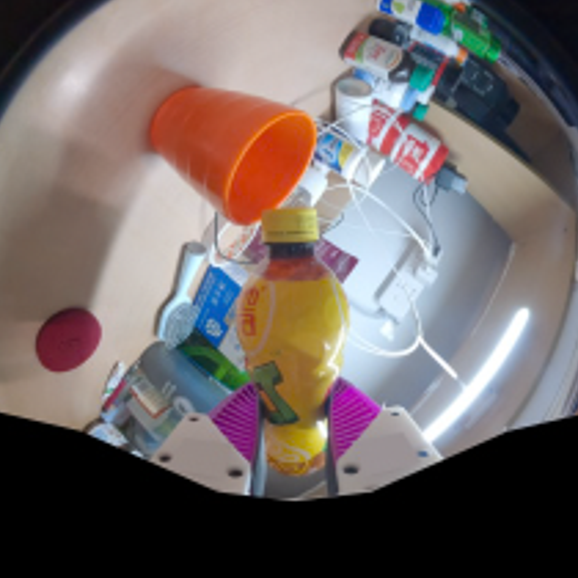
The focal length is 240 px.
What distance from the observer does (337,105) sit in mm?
264

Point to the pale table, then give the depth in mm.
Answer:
[97, 224], 135 mm

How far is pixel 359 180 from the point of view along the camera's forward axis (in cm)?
29.7

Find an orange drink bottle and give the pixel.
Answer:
[295, 348]

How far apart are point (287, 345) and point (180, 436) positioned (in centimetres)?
6.0

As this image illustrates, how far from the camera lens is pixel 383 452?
0.064 m

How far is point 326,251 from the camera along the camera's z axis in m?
0.387

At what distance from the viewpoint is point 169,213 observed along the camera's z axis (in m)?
0.203

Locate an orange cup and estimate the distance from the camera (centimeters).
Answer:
(235, 147), 8.9 centimeters

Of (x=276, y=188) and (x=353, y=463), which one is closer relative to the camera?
(x=353, y=463)

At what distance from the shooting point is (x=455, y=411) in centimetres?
25.0

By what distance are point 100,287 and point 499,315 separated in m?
0.640

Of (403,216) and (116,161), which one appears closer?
(116,161)

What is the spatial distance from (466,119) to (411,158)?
15.1 cm

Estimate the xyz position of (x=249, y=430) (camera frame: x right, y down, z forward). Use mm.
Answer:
(-17, 61, 89)

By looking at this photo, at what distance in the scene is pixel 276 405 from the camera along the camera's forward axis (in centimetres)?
10.9

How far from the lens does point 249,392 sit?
119mm

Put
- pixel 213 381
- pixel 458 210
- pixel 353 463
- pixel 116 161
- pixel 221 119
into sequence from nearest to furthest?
pixel 353 463 → pixel 221 119 → pixel 116 161 → pixel 213 381 → pixel 458 210

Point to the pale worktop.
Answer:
[83,210]

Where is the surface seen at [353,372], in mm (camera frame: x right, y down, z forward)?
(159, 209, 558)
